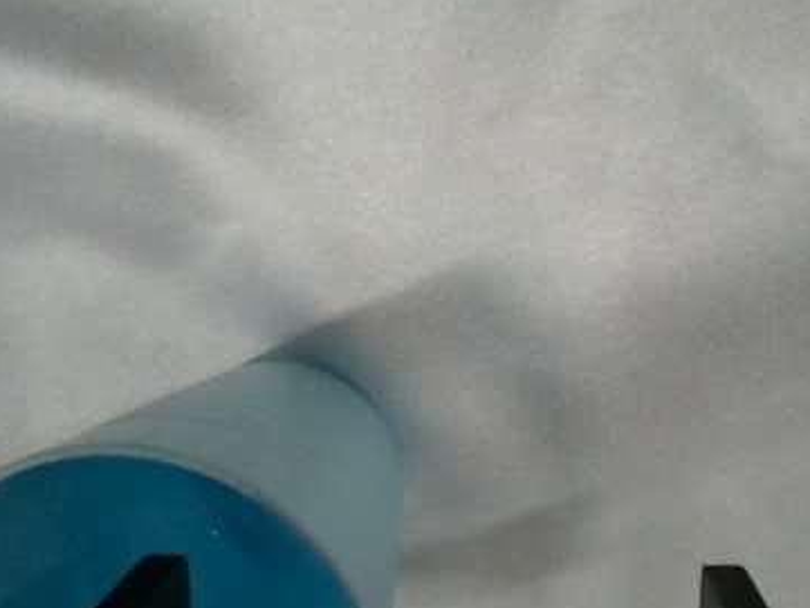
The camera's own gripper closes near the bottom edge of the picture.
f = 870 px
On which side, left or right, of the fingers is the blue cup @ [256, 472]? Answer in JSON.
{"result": "left"}
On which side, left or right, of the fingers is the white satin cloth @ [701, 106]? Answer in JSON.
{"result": "right"}
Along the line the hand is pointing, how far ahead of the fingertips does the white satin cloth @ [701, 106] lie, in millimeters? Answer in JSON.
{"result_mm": 35}
